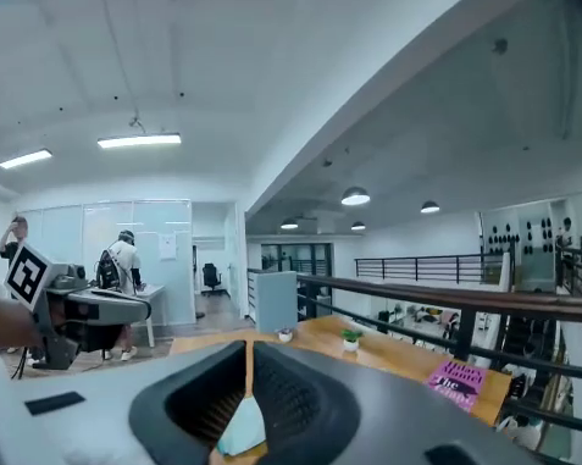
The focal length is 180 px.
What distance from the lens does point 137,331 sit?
6.875 ft

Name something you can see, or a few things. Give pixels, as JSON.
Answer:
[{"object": "pouch", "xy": [244, 428]}]

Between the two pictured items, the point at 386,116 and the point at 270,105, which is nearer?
the point at 270,105

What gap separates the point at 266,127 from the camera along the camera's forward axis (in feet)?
8.051

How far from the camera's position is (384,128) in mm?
3170

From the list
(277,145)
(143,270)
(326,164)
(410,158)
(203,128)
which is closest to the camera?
(277,145)

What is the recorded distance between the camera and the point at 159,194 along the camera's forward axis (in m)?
2.822

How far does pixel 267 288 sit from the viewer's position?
36.54 inches

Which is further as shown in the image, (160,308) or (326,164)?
(326,164)

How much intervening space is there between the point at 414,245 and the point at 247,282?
17.984ft

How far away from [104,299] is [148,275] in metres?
3.355

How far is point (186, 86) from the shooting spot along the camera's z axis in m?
2.028

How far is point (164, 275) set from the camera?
2.693 metres

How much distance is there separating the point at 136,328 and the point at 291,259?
15.897 feet

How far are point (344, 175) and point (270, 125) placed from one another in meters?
3.147

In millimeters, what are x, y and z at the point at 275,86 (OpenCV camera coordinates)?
(-130, -1898, 2081)

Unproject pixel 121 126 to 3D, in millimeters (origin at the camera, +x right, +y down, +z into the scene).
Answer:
(-2754, -1926, 2114)

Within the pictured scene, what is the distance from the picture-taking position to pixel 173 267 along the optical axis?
280.2 centimetres
